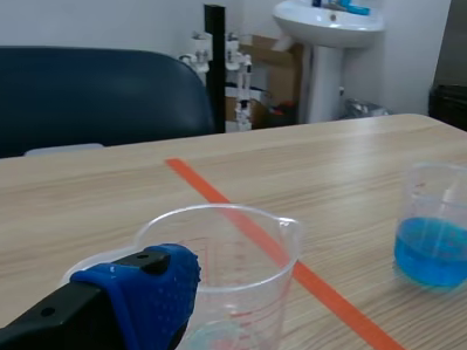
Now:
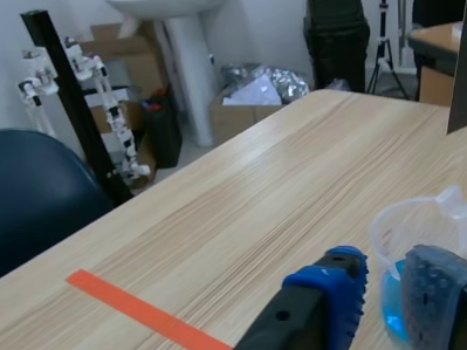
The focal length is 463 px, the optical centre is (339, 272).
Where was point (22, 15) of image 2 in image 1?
[205, 5]
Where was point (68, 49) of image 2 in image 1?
[228, 42]
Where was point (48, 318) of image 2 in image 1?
[142, 176]
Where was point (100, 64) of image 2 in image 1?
[248, 62]
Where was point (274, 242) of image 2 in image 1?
[331, 189]
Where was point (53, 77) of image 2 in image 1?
[208, 59]
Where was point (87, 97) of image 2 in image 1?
[227, 88]
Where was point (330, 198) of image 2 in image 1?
[391, 178]
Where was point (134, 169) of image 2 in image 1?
hidden
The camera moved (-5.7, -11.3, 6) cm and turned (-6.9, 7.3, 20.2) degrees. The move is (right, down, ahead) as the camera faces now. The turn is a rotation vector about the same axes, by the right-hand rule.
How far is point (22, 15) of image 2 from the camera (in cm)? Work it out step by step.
Match in image 1: (205, 5)
Lens distortion: too large to triangulate
Estimated depth ≈ 151.3 cm
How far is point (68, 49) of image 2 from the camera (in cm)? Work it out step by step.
Match in image 1: (228, 42)
Lens distortion: too large to triangulate
Estimated depth ≈ 163.4 cm
